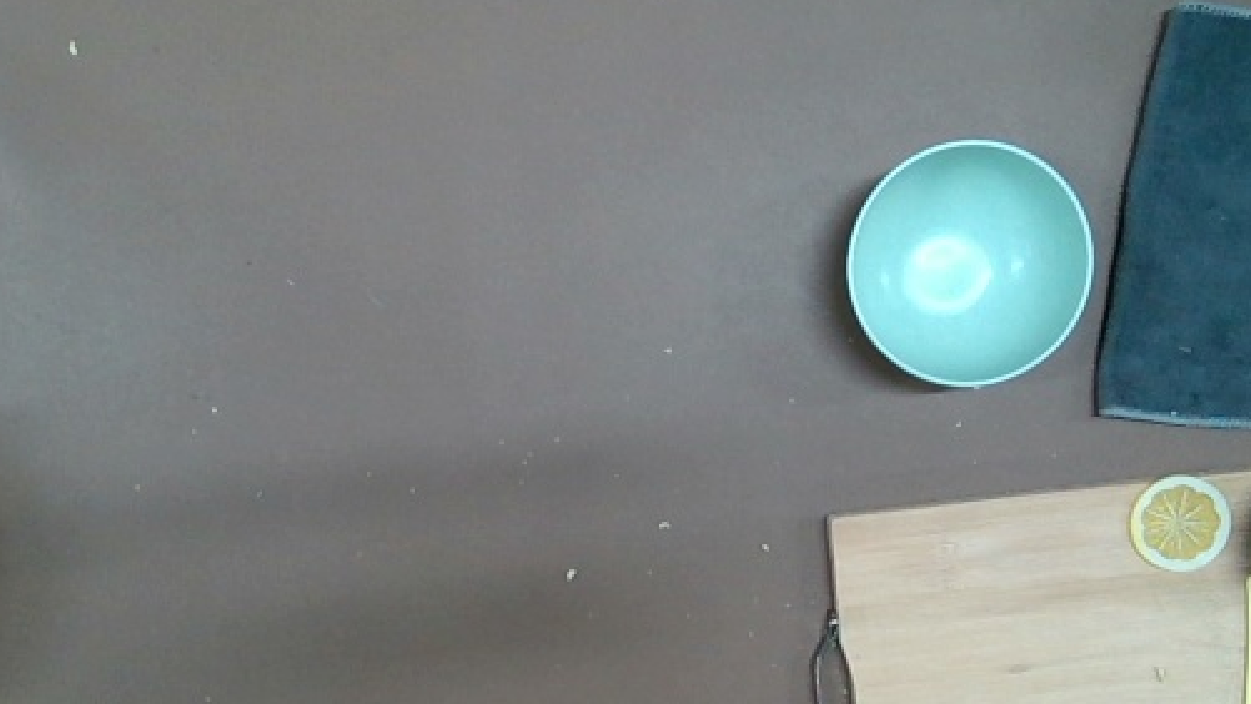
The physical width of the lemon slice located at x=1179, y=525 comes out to six centimetres.
